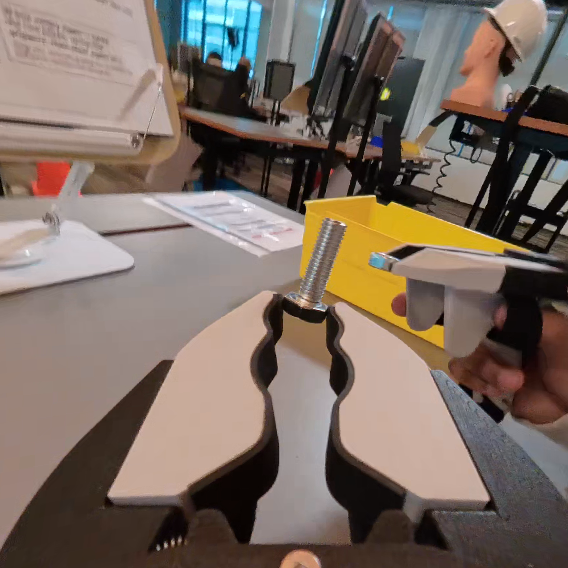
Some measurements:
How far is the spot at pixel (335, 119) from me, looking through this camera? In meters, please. ~1.198 m
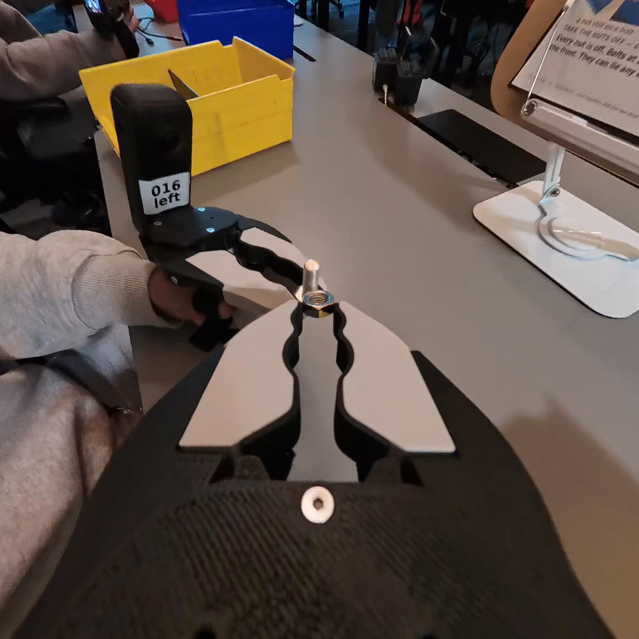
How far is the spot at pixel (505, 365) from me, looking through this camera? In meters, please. ~0.278 m
